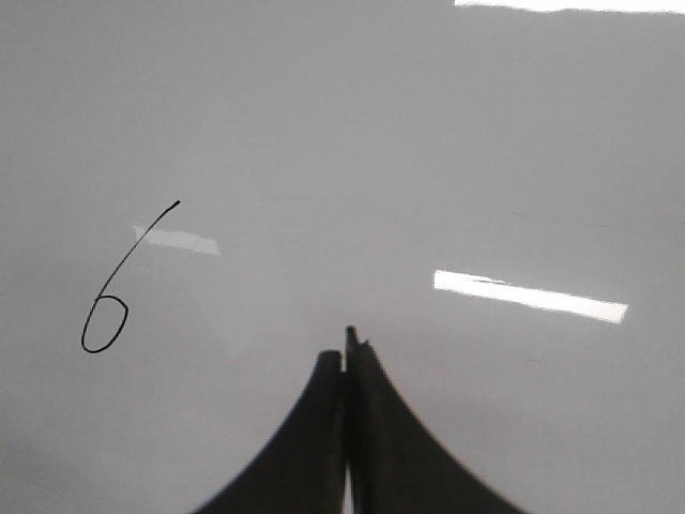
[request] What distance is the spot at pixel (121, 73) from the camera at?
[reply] It's about 471 mm away.
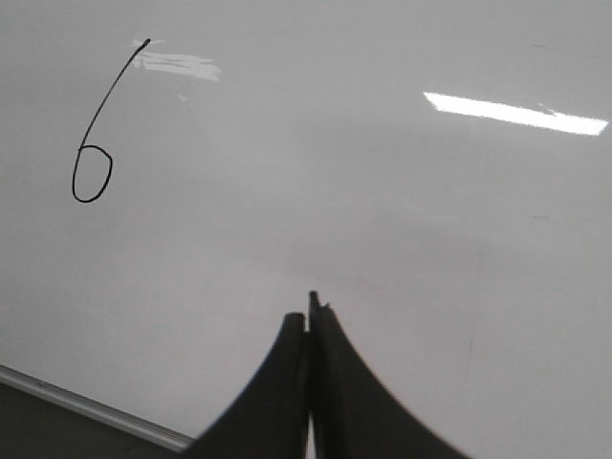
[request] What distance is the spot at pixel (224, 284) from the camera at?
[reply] It's about 365 mm away.
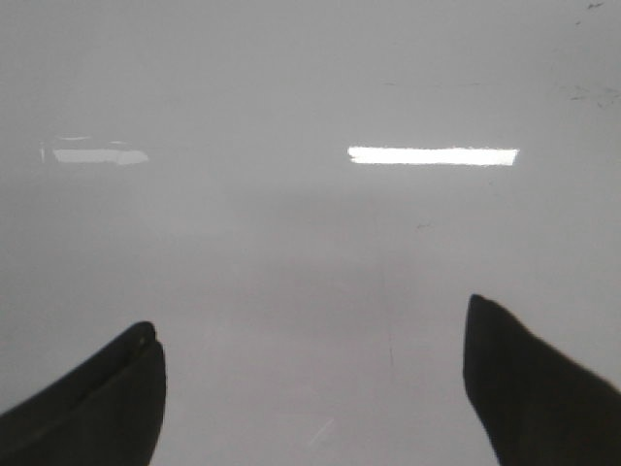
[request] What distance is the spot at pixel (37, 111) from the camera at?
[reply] It's about 383 mm away.
